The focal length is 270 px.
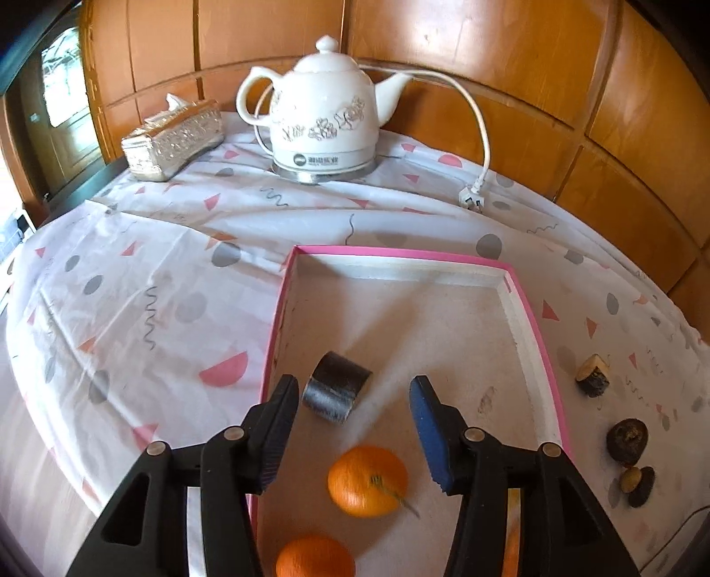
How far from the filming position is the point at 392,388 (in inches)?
6.86

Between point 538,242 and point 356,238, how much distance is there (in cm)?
21.5

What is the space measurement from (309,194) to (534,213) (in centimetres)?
33.1

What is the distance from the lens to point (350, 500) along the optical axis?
108 mm

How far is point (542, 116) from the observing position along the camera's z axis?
25.3cm

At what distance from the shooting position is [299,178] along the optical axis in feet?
1.086

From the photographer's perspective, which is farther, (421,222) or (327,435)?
(421,222)

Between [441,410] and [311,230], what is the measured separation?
0.216m

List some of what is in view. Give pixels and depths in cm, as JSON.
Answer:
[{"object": "pink-rimmed tray", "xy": [399, 253], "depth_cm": 21.7}, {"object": "oranges", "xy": [368, 481], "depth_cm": 10.9}]

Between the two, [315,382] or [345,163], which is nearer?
[315,382]

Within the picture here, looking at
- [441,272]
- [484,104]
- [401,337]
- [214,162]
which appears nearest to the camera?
[401,337]

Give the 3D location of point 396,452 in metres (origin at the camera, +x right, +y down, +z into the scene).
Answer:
(0.026, 0.088, 0.149)

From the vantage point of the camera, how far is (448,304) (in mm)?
218

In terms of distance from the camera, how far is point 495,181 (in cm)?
34.8

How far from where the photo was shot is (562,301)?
24.5 cm

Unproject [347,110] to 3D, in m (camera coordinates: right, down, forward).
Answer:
(-0.007, -0.232, 0.258)

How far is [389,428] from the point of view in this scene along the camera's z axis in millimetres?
158

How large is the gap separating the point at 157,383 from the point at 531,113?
21.52 inches
